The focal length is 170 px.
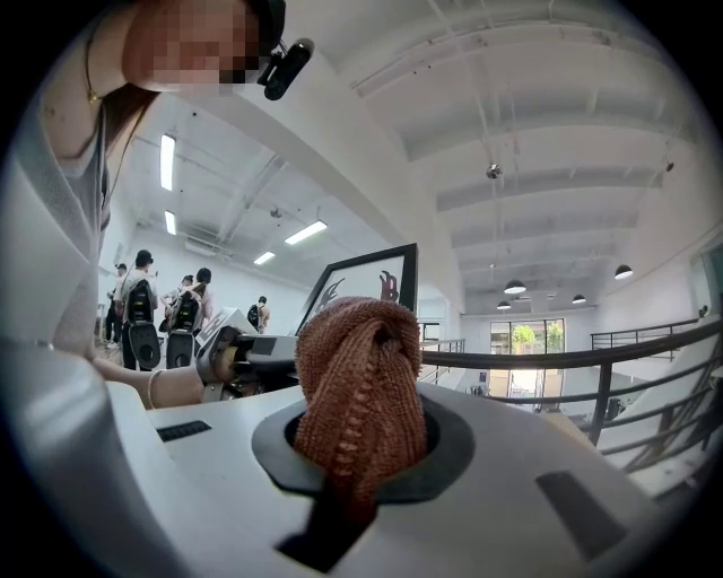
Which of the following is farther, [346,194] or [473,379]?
[473,379]

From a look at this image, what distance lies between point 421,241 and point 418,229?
189 mm

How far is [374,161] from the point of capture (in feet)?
5.003

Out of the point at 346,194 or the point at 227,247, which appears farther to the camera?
the point at 227,247

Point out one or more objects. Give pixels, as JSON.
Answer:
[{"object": "cloth", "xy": [359, 395]}]

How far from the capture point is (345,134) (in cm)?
118.5

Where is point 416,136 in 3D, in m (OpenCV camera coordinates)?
(0.762, -2.310, 1.957)

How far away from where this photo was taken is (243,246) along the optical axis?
17.603ft

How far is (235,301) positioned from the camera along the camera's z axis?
217.37 inches

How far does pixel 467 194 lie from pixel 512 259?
3.075 m

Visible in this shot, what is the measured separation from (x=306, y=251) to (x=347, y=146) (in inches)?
190.87

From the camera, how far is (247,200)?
320.5cm

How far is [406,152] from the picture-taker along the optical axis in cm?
223.9

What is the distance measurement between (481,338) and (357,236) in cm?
628.5

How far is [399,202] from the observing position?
192.4 cm

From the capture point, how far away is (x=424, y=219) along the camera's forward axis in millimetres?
2640

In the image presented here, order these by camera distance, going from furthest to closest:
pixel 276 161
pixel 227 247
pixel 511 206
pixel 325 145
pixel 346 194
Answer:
pixel 227 247
pixel 511 206
pixel 276 161
pixel 346 194
pixel 325 145

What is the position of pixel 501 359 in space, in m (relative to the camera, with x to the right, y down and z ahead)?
(0.710, 0.353, 0.721)
